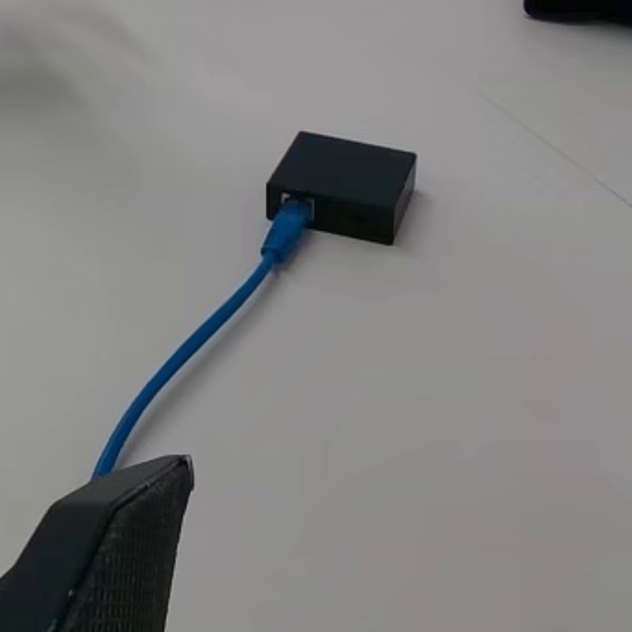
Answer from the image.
Q: Quick one: is the small black box near [353, 183] under 8 cm wide? Write 1 for yes and 0 for no.
A: 1
Q: depth of the small black box near [353, 183]
No need to be exact.
A: The small black box near [353, 183] is at a depth of 28 cm.
